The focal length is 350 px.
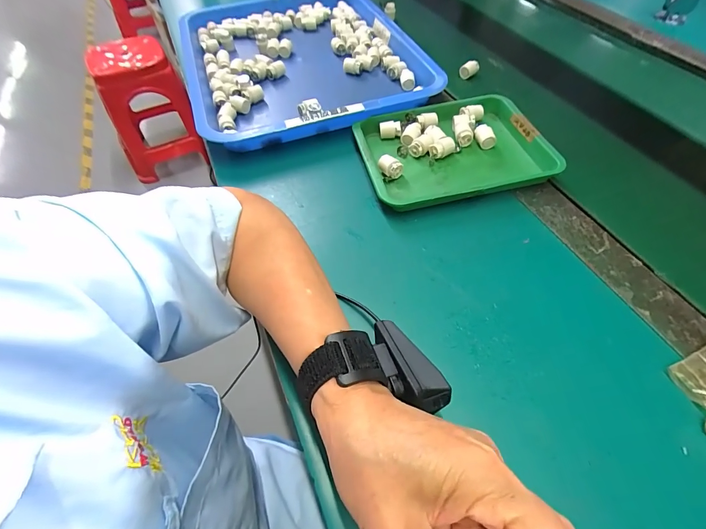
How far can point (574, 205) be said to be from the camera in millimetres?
389

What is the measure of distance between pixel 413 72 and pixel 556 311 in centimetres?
40.1

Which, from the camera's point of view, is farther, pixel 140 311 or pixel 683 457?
pixel 683 457

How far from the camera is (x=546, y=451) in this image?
25.6 centimetres

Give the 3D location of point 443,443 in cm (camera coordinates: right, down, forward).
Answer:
(4.2, 8.3, 16.7)

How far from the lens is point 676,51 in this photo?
0.589 m

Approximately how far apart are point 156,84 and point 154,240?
1.488 metres

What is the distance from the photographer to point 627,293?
0.324 metres

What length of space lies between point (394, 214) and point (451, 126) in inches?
7.13

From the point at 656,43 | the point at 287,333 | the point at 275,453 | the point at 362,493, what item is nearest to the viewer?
the point at 362,493

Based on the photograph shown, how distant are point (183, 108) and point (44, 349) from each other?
1543 millimetres

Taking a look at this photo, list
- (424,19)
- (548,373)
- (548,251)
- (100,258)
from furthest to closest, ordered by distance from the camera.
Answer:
(424,19), (548,251), (548,373), (100,258)

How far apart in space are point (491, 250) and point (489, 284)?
41 millimetres

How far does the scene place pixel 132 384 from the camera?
0.681 ft

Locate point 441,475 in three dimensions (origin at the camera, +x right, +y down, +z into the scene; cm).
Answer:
(3.9, 9.3, 15.8)

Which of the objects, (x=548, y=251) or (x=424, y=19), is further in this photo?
(x=424, y=19)

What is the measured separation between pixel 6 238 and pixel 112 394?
0.321 feet

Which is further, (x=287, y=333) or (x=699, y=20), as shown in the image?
(x=699, y=20)

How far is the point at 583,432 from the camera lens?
0.855ft

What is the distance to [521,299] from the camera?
0.325 m

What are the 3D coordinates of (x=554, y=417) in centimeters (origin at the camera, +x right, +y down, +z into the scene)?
(15.2, 11.5, 26.7)

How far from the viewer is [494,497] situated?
5.94 inches

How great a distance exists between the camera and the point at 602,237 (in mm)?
361
